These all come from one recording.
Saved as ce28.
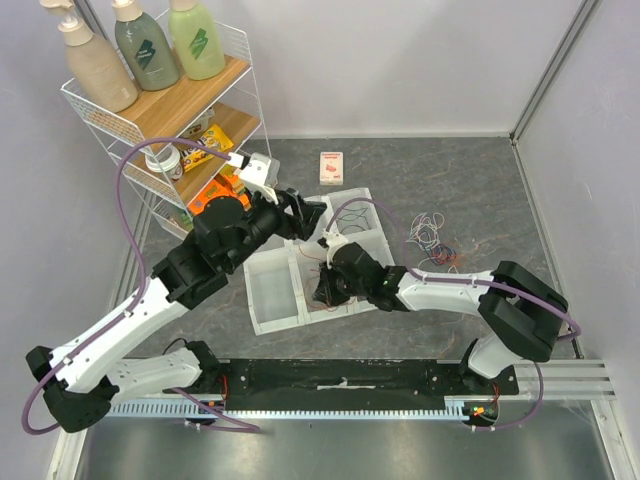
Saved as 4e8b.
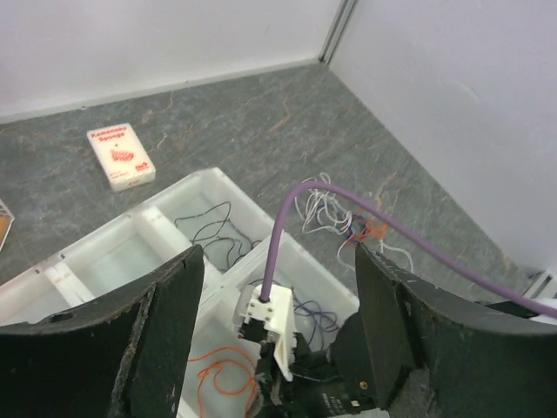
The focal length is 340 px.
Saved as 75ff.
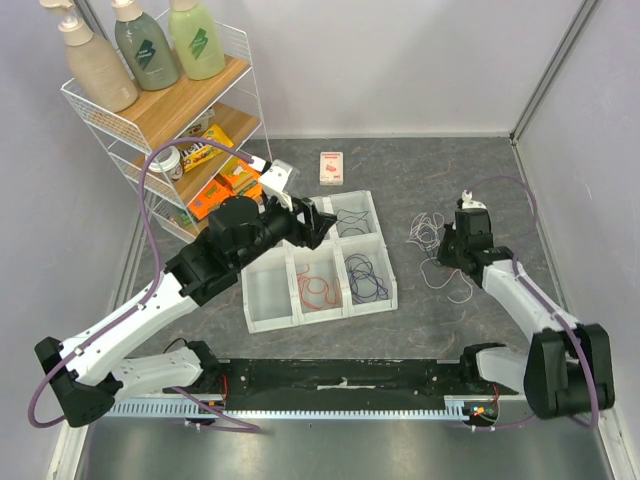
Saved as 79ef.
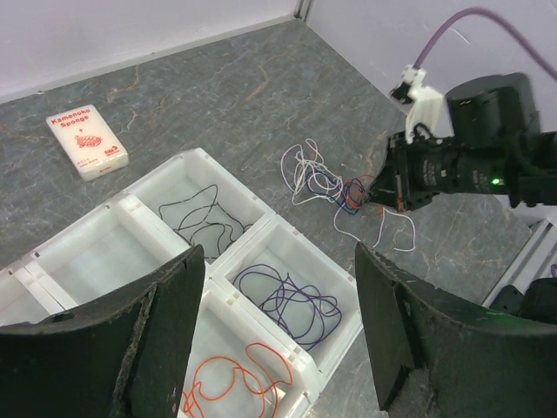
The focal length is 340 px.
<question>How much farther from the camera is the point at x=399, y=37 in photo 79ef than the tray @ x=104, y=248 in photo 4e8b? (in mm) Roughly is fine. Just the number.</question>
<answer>259</answer>
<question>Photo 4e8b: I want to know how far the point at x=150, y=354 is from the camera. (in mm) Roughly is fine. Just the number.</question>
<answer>88</answer>
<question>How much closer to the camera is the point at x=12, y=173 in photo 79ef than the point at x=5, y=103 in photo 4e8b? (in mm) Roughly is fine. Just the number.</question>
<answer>76</answer>
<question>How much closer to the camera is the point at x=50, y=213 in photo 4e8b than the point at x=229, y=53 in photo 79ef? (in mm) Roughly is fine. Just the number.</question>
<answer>217</answer>
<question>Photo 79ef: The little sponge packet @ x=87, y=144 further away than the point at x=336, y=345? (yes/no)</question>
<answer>Yes</answer>
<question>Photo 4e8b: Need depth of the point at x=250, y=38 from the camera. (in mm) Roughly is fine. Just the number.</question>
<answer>733</answer>
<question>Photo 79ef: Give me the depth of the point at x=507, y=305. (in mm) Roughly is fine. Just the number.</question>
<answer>541</answer>
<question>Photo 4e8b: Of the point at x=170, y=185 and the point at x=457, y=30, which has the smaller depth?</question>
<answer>point at x=170, y=185</answer>
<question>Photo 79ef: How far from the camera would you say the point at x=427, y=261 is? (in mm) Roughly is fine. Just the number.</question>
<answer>559</answer>
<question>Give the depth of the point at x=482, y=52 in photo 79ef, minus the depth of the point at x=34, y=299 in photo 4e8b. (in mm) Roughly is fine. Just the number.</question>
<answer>204</answer>
